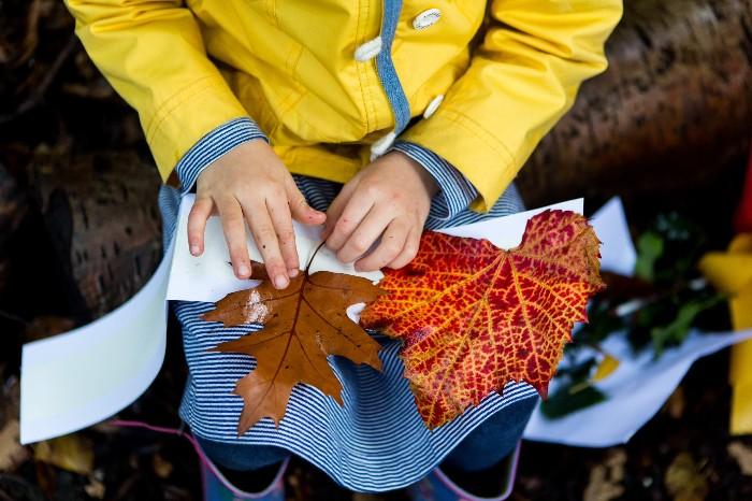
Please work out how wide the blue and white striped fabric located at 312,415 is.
Approximately 27.3 centimeters.

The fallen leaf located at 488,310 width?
Approximately 17.5 centimeters.

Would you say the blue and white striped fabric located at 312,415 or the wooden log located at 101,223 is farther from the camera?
The wooden log.

